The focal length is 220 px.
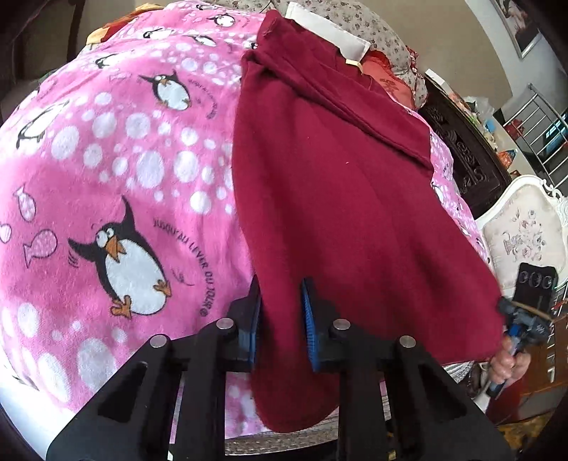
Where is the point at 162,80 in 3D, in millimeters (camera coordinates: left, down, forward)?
(99, -126, 128)

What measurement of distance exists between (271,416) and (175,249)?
0.098m

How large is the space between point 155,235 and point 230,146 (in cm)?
8.6

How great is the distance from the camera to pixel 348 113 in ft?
0.894

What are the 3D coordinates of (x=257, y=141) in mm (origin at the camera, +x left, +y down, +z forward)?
(18, -69, 155)

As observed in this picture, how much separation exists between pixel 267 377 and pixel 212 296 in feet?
0.159

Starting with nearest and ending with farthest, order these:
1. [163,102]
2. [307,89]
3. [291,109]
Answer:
[163,102] < [291,109] < [307,89]

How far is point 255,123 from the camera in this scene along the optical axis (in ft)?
0.542

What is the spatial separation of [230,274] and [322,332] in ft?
0.193

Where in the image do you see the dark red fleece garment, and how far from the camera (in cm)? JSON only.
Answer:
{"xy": [337, 199], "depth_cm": 16.4}

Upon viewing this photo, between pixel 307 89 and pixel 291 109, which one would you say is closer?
pixel 291 109

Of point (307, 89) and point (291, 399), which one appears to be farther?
point (307, 89)

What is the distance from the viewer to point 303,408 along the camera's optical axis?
84 millimetres

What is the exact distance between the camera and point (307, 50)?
0.244m

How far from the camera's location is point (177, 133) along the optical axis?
126 mm

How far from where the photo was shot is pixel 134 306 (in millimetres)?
78

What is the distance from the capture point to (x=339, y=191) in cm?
16.9

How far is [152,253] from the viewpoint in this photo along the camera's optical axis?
3.70 inches
